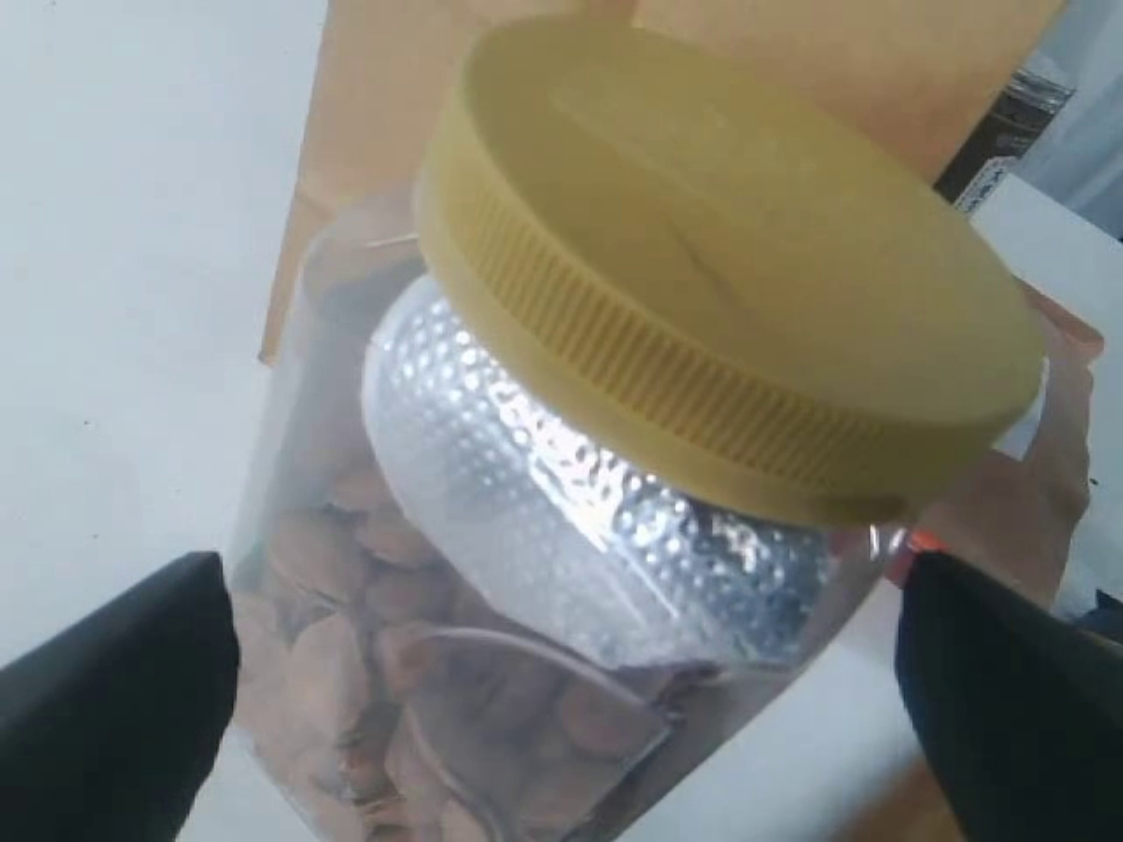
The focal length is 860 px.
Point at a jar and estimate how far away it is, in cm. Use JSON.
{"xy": [629, 385], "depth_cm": 9.1}
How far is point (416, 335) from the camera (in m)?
0.117
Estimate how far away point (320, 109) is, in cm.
21.5
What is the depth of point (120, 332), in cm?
26.7
